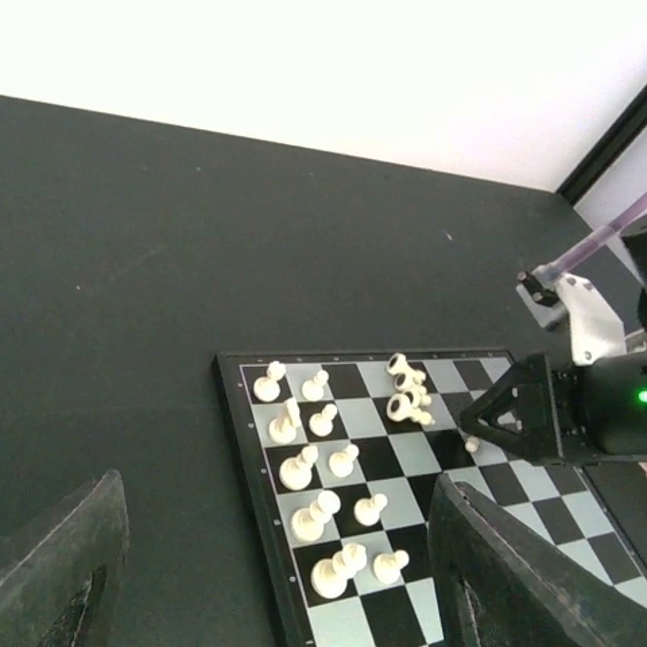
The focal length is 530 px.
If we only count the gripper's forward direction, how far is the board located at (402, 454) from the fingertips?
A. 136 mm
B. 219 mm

B

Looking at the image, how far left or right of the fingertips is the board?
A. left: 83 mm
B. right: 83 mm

B

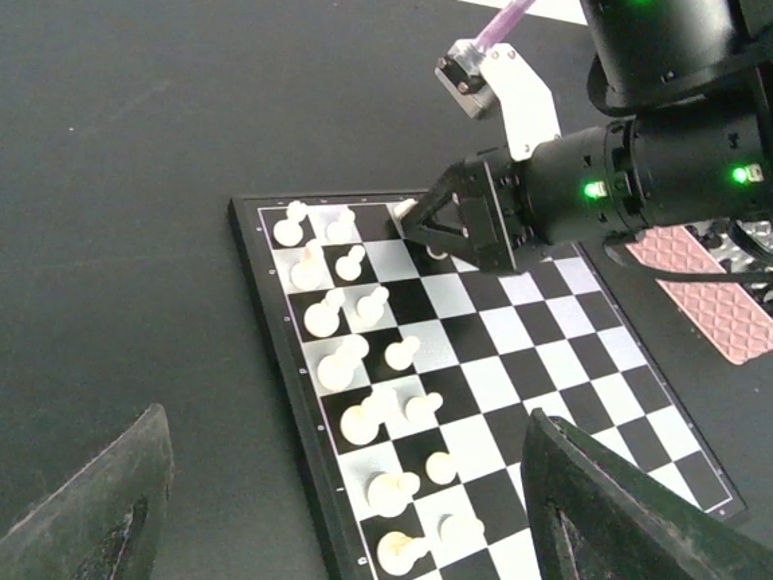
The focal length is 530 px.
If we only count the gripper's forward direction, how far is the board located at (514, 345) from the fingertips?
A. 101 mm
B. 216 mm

B

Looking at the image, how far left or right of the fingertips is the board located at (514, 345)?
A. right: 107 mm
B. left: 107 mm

A

